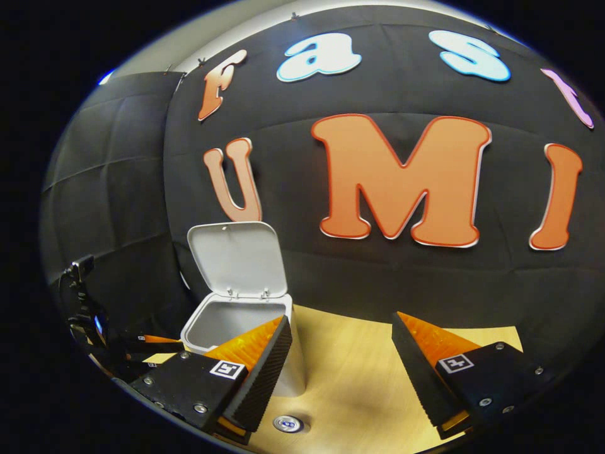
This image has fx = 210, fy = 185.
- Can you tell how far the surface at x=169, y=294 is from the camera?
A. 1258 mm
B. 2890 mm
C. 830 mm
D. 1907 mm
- C
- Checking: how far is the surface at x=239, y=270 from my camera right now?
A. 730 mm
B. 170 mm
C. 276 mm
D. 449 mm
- D
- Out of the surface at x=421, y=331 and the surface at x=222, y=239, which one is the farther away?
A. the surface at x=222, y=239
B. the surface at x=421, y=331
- A
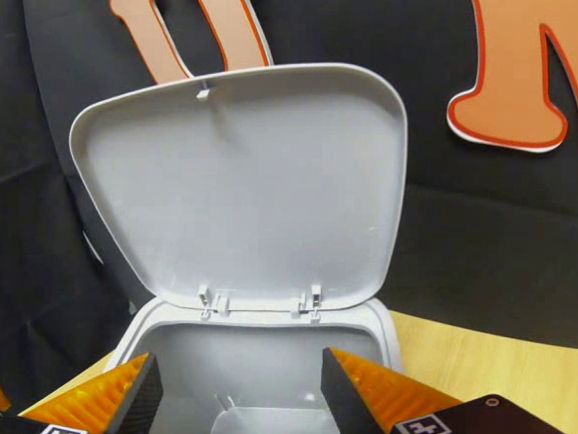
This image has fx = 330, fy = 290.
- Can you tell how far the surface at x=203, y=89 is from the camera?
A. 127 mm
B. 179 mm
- B
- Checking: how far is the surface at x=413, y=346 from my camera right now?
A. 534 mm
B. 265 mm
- A
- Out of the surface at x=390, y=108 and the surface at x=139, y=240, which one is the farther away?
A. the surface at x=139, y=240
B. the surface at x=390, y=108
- A
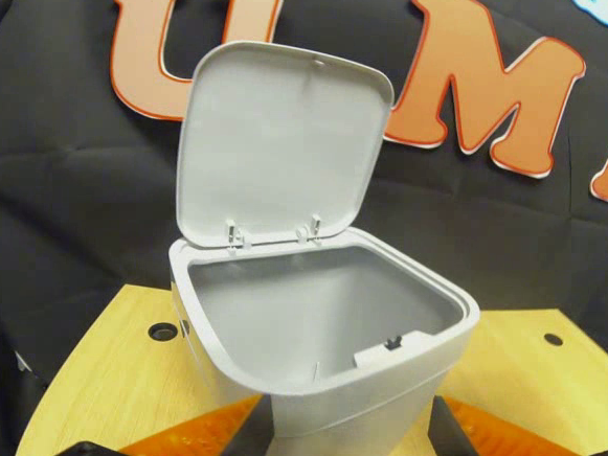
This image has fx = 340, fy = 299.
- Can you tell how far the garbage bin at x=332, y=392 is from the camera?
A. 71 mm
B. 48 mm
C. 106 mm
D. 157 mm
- D
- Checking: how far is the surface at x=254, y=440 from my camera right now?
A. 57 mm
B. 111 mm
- B
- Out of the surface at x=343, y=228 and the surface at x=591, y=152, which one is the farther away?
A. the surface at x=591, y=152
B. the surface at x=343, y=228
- A
